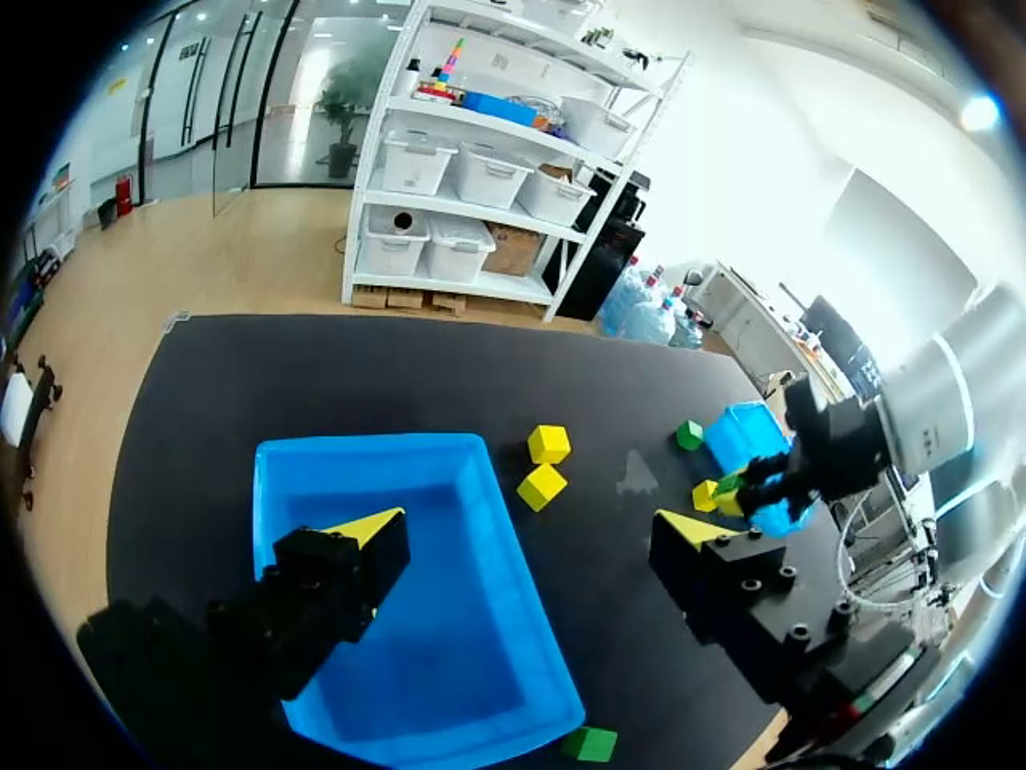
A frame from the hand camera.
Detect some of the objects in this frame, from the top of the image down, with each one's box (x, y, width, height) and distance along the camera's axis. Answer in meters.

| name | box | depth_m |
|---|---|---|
| small blue bin | [462, 91, 75, 36] | 0.944 |
| white plastic storage box | [561, 96, 74, 63] | 1.093 |
| white plastic storage box | [382, 132, 76, 64] | 1.032 |
| white plastic storage box | [457, 143, 75, 66] | 1.184 |
| white storage shelf | [364, 168, 221, 76] | 1.187 |
| white plastic storage box | [518, 170, 78, 56] | 1.342 |
| white plastic storage box | [357, 207, 73, 69] | 1.284 |
| white plastic storage box | [425, 213, 70, 69] | 1.392 |
| cardboard box | [483, 221, 57, 57] | 1.663 |
| white storage shelf | [354, 258, 199, 48] | 1.764 |
| clear plastic water bottle | [622, 297, 53, 48] | 1.693 |
| small blue bin | [704, 403, 107, 134] | 0.428 |
| green cube | [677, 420, 27, 31] | 0.446 |
| yellow cube | [527, 425, 44, 39] | 0.333 |
| yellow cube | [516, 464, 52, 48] | 0.298 |
| yellow cube | [693, 480, 24, 32] | 0.381 |

